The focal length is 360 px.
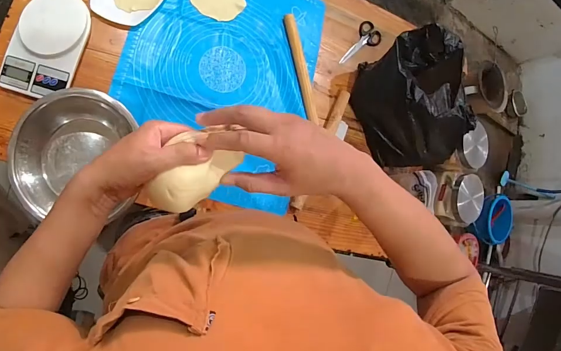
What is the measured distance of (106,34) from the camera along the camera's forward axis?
0.590m

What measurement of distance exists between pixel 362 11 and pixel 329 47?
0.148m

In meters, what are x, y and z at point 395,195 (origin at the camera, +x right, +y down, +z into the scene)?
(0.129, 0.024, 0.386)

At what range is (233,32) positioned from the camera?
2.230 ft

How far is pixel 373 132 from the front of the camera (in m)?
0.757

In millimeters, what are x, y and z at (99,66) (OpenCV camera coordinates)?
(-334, -203, 591)

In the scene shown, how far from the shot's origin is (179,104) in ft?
2.128

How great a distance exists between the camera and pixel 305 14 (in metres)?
0.748

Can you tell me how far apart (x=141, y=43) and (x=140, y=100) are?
0.114m

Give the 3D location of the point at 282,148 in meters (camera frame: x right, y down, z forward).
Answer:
(0.002, -0.025, 0.336)

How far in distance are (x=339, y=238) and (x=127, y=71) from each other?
56.1cm

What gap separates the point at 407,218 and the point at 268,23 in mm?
514

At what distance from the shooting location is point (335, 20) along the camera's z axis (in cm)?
78.1

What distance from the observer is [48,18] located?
0.517 m

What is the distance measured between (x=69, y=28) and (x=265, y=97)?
40.4 cm

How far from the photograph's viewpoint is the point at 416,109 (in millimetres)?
661

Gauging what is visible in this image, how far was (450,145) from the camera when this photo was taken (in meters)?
0.728
